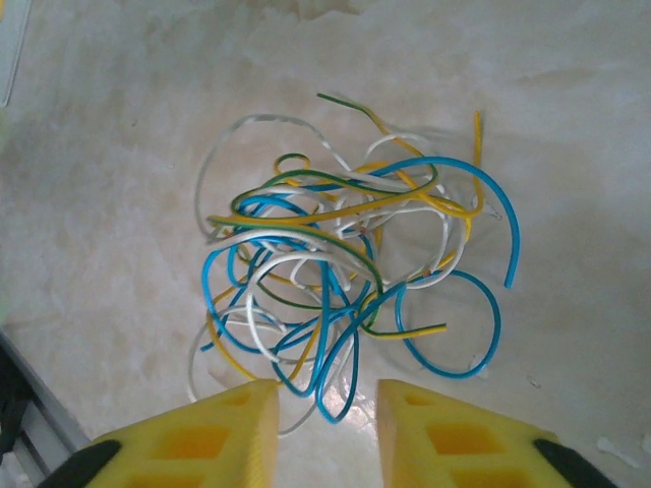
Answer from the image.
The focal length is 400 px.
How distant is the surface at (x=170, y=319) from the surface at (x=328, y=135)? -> 12.9 cm
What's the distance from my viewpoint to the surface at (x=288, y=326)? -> 16.7 cm
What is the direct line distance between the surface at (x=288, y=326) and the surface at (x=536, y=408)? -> 9.4 cm
